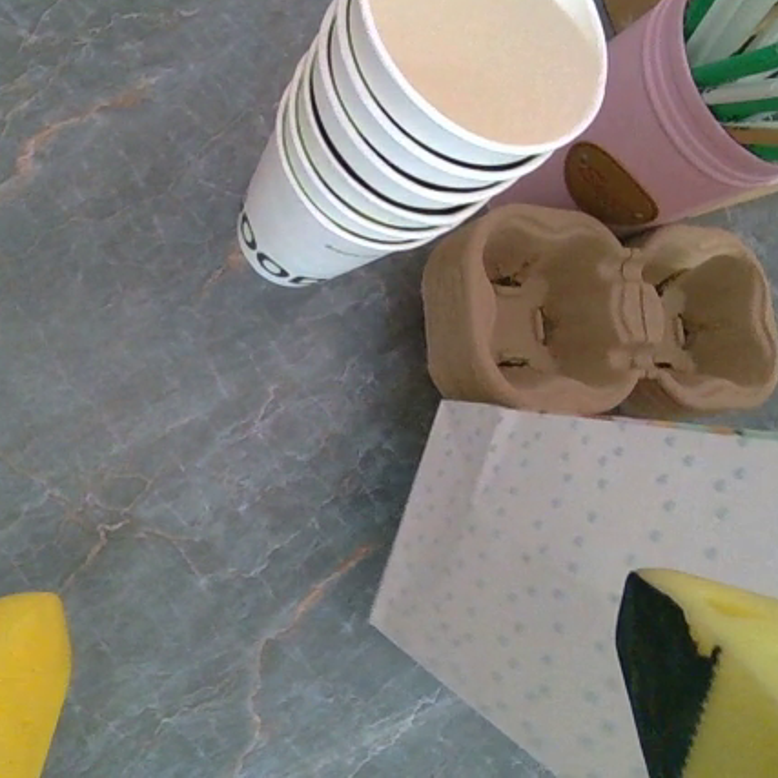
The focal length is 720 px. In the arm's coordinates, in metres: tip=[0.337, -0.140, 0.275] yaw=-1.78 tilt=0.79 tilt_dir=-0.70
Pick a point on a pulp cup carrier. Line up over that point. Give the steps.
Pulp cup carrier: pixel (596, 307)
Going straight down, the gripper lands at: (102, 540)
Error right in the picture: about 0.236 m
Error up in the picture: about 0.116 m
Picture right, in the arm's axes = (cos(yaw), sin(yaw)) = (cos(-1.78), sin(-1.78)) = (-0.208, -0.978)
Picture up, in the arm's axes = (-sin(yaw), cos(yaw)) = (0.978, -0.208)
Move = error right * picture right + error up * picture up = 0.236 * (-0.208, -0.978) + 0.116 * (0.978, -0.208) = (0.064, -0.255) m
Target = tip + move = (0.337, -0.140) + (0.064, -0.255) = (0.401, -0.395) m
Distance to move = sqrt(0.064^2 + (-0.255)^2) = 0.263 m
Lined up before the move (within 0.02 m)? 0.263 >= 0.02, so no
